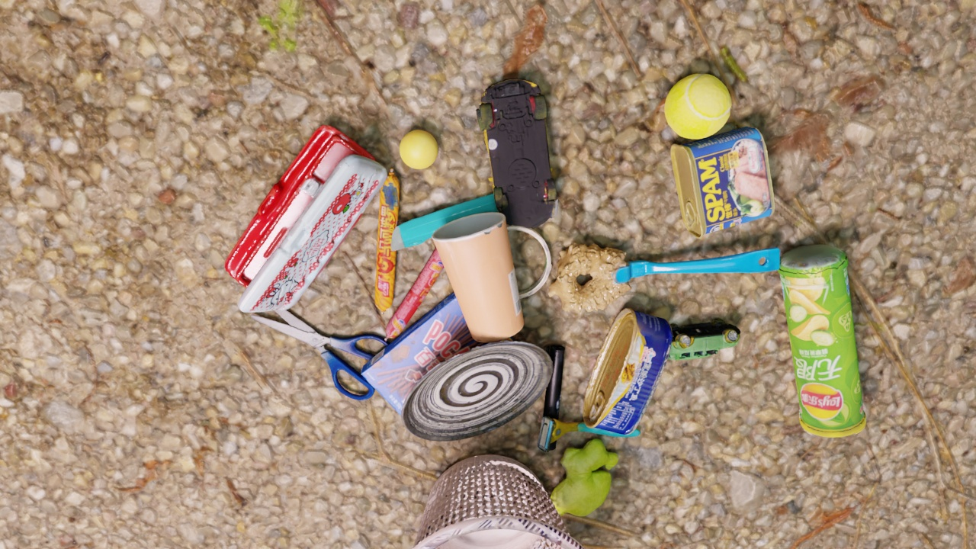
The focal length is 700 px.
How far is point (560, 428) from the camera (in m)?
0.821
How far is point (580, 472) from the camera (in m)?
0.844
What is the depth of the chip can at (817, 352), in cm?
79.5
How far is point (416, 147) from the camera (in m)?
0.707
